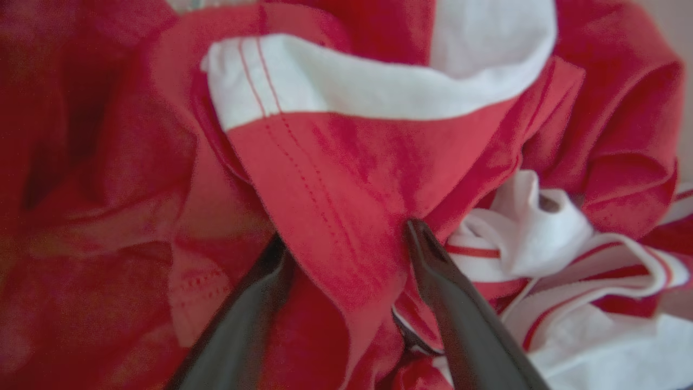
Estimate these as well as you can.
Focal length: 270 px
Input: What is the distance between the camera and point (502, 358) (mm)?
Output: about 56 mm
